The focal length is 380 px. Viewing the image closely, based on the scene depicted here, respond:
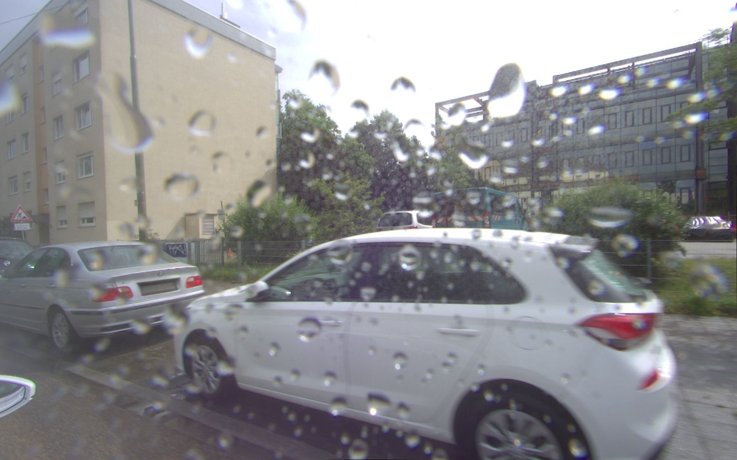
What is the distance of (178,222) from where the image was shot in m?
24.0

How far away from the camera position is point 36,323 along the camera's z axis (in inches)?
209

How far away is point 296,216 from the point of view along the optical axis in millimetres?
13742

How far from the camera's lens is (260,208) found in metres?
13.5

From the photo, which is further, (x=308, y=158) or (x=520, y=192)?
(x=520, y=192)

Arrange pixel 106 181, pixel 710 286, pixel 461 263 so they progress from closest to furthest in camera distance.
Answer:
pixel 461 263 → pixel 710 286 → pixel 106 181

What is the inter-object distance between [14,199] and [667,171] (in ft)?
186

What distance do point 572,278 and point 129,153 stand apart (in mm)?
25086

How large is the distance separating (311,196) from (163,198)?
37.3 feet

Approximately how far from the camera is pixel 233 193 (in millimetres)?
27431

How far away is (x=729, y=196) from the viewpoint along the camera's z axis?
3634cm

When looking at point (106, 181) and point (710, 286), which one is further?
point (106, 181)

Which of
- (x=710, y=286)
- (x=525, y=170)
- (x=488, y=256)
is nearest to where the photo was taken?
(x=488, y=256)

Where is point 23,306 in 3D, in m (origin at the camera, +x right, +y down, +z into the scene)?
(-4.94, 0.95, 5.39)

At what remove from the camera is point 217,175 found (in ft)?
86.5

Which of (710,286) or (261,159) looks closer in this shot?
(710,286)

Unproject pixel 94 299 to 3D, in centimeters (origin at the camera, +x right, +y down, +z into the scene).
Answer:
(-341, 74, 467)

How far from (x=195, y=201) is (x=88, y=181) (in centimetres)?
584

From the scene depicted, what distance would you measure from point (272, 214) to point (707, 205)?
4411 cm

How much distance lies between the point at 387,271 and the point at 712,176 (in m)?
48.6

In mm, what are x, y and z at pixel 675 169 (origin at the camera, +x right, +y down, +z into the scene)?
(28431, -6016, 34972)

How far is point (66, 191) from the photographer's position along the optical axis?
2405cm

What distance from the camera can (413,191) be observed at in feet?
124
